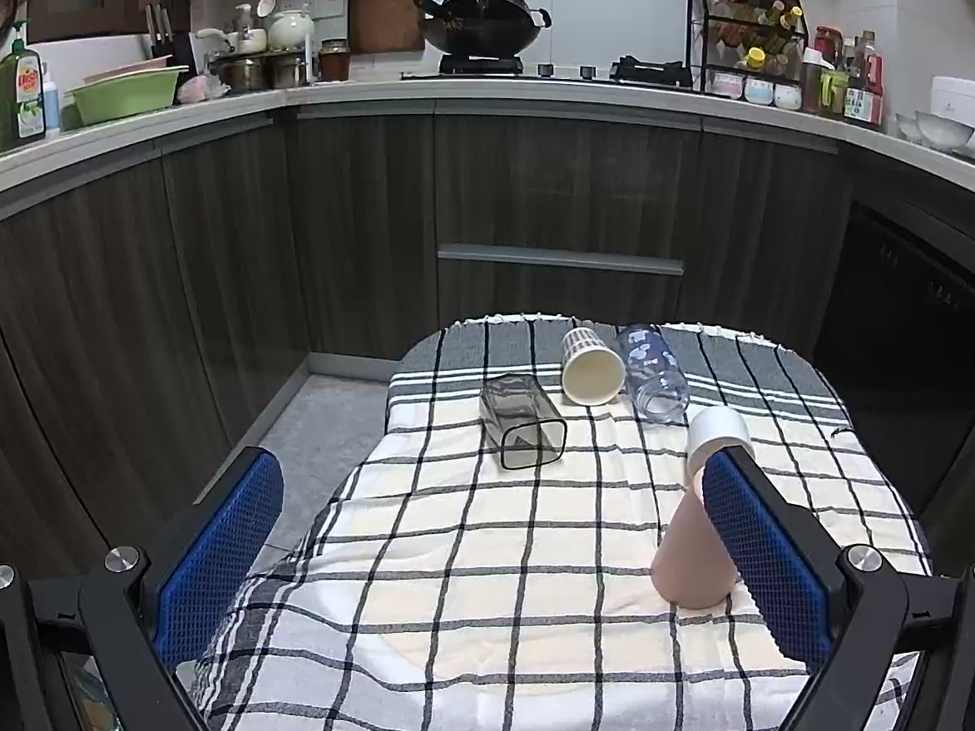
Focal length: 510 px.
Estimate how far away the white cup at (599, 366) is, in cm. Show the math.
Real size ≈ 7.2 cm
Edges: (562, 366), (624, 366)
Apparent size = 624 - 562 = 62 px
Distance from the camera = focal length * real size / apparent size = 510 * 7.2 / 62 = 59.2 cm
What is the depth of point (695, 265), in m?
1.151
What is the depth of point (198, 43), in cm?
128.0
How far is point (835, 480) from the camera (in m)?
0.442
